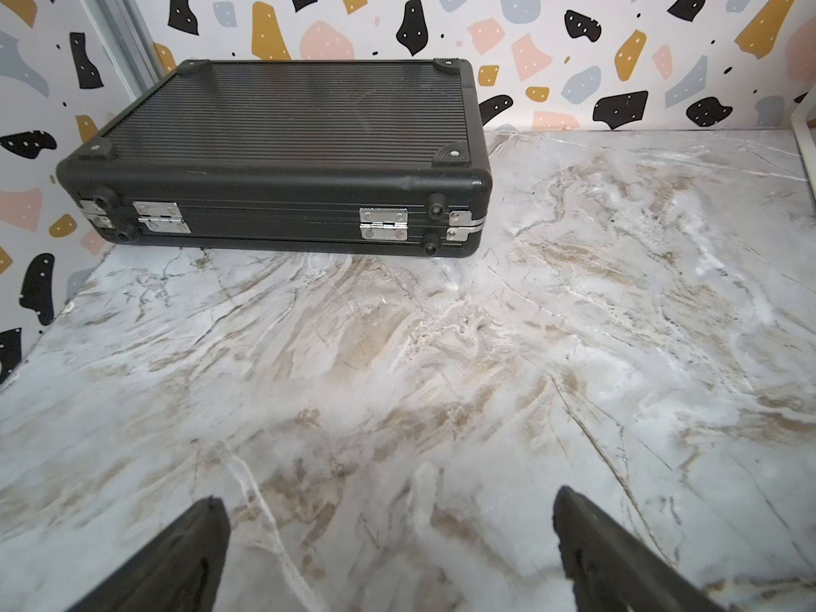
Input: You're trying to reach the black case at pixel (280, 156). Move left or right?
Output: That's left.
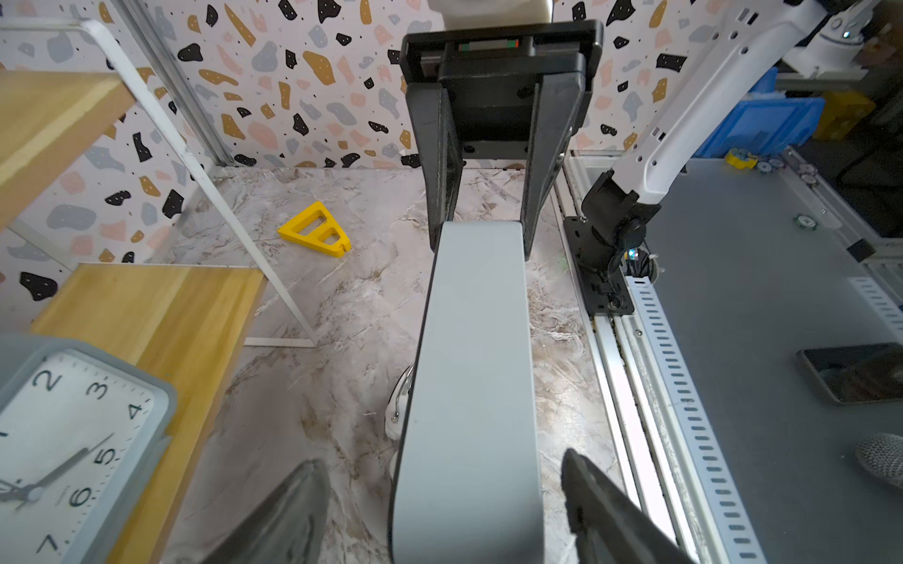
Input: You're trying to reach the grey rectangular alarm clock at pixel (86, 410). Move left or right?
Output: That's left.
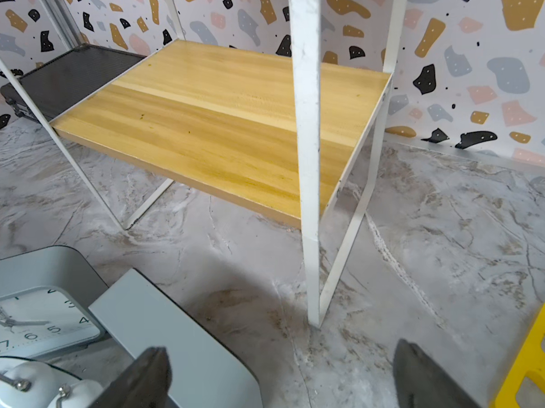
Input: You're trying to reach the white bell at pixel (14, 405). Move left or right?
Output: That's left.
